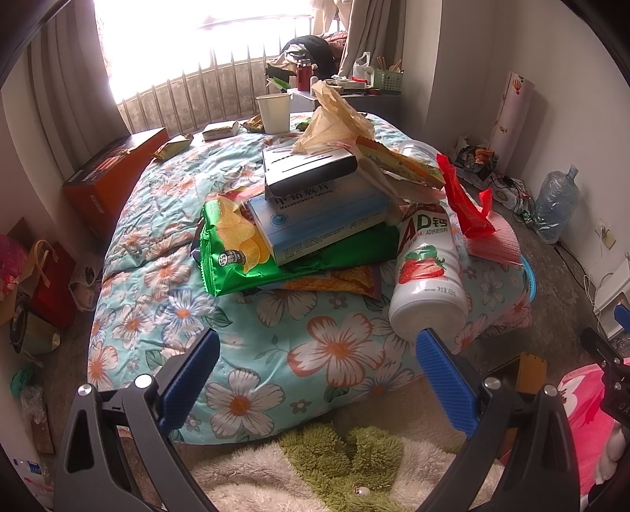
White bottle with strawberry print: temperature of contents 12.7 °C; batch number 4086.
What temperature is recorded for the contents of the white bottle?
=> 12.7 °C
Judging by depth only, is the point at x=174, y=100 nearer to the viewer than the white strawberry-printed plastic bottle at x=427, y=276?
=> No.
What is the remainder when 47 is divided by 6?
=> The remainder when 47 is divided by 6 is 5.
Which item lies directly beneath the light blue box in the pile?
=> The green snack packet
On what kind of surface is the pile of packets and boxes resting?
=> A floral-patterned cloth
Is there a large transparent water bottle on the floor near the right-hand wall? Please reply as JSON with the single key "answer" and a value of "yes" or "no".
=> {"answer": "yes"}
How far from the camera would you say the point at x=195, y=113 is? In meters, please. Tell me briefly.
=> Relative to the camera, the point at x=195, y=113 sits at a depth of 1.73 m.
